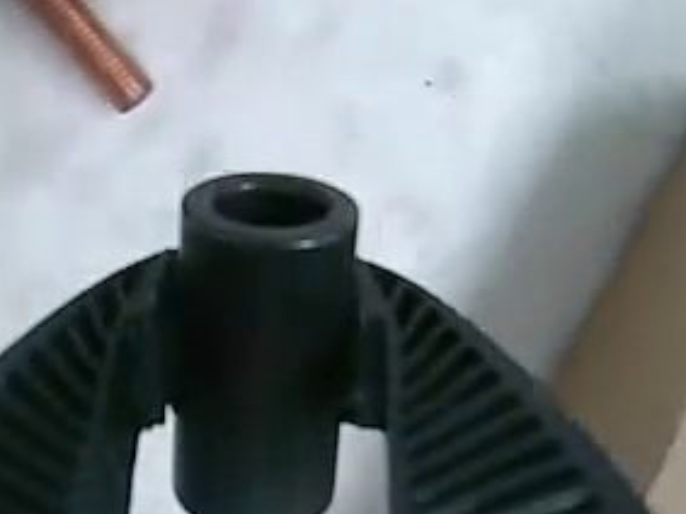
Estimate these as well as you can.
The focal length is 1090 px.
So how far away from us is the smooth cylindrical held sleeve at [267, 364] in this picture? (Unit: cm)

11.9 centimetres

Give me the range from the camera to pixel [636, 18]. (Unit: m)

0.239 metres

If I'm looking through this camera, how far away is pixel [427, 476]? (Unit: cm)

9.5 centimetres

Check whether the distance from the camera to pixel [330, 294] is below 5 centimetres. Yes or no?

no

